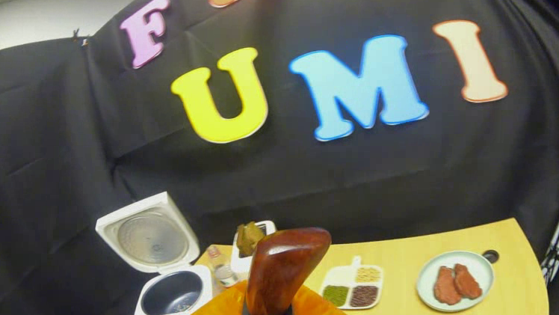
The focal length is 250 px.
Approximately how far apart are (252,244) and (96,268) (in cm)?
89.6

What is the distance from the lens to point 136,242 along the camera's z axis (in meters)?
0.492

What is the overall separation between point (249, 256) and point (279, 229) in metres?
0.283

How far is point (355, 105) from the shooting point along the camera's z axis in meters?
0.650

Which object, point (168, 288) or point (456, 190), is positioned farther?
point (456, 190)

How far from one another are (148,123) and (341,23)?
0.775 m

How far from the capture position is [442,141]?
0.591 metres

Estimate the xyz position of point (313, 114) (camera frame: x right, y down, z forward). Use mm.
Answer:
(100, -142, 685)

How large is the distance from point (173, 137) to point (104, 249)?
67.4cm

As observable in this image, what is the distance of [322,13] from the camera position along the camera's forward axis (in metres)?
0.593

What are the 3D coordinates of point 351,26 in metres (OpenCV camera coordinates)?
(0.217, -0.443, 0.586)

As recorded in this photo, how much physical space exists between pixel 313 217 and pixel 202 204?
407mm

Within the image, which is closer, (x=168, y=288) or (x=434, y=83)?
(x=168, y=288)

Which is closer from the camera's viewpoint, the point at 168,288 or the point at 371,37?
the point at 168,288

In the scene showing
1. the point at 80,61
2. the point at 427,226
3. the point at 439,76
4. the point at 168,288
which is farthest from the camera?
the point at 80,61

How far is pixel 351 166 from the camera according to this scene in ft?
2.267

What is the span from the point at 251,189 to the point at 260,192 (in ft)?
0.106

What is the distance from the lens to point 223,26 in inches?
26.20

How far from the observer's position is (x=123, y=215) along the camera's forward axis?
1.523ft

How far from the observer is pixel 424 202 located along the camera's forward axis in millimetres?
640

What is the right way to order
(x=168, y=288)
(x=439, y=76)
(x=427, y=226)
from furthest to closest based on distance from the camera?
(x=427, y=226), (x=439, y=76), (x=168, y=288)

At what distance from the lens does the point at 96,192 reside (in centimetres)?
78.4

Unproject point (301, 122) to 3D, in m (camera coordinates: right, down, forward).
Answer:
(0.066, -0.118, 0.699)
